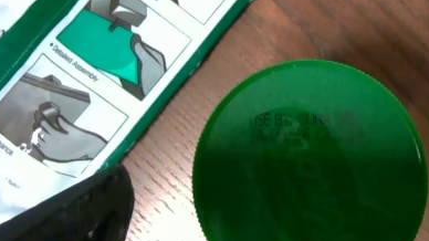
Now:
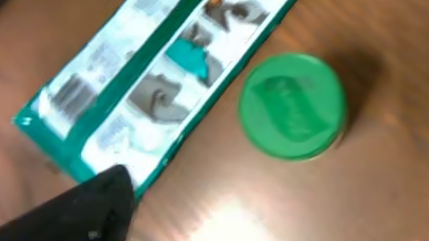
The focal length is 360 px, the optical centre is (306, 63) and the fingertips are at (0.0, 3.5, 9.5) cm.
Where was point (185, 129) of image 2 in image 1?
[100, 170]
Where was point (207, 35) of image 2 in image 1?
[137, 7]
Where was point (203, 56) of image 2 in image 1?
[131, 44]
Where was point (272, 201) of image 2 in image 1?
out of view
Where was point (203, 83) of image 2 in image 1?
[132, 91]
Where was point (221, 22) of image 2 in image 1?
out of view
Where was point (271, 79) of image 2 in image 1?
[269, 115]
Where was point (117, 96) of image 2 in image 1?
out of view
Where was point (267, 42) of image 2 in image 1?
[242, 20]
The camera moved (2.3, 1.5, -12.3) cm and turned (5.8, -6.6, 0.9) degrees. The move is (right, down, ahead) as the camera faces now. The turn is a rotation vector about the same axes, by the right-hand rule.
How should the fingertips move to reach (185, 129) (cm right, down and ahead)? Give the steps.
Same point in image 1: (100, 170)
Lens distortion: small
Corrected for the turn = (100, 170) rotated by (-5.8, 6.6, -0.9) degrees = (148, 207)
Parallax in y = 207 - 129 = 78 px
Pixels from centre = 207 - 63 = 144 px
Depth = (focal length * move down - pixels from centre * move ahead) / parallax = (360 * 1.5 - 144 * (-12.3)) / 78 = (540 - (-1771.2)) / 78 = 2311.2 / 78 = 29.6 cm
Right of the camera = (x - centre x) * depth / focal length = (185 - 306) * 29.6 / 360 = -9.9 cm
Down from the camera = (y - centre y) * depth / focal length = (129 - 63) * 29.6 / 360 = 5.4 cm
Offset = (right, down, depth) - fingertips = (-9.9, 5.4, 29.6) - (0.0, 3.5, 9.5) = (-9.9, 1.9, 20.1) cm
Would closing now pinch that exact spot? no
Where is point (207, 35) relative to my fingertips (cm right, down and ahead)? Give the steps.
Same point in image 1: (137, 7)
Lens distortion: small
Corrected for the turn = (137, 7) rotated by (-5.8, 6.6, -0.9) degrees = (186, 48)
Parallax in x = 186 - 207 = -21 px
Pixels from centre = 186 - 306 = -120 px
Depth = (focal length * move right - pixels from centre * move ahead) / parallax = (360 * 2.3 - (-120) * (-12.3)) / (-21) = (828 - 1476) / (-21) = -648 / (-21) = 30.9 cm
Right of the camera = (x - centre x) * depth / focal length = (207 - 306) * 30.9 / 360 = -8.5 cm
Down from the camera = (y - centre y) * depth / focal length = (35 - 63) * 30.9 / 360 = -2.4 cm
Offset = (right, down, depth) - fingertips = (-8.5, -2.4, 30.9) - (0.0, 3.5, 9.5) = (-8.5, -5.9, 21.4) cm
Would closing now pinch that exact spot? no
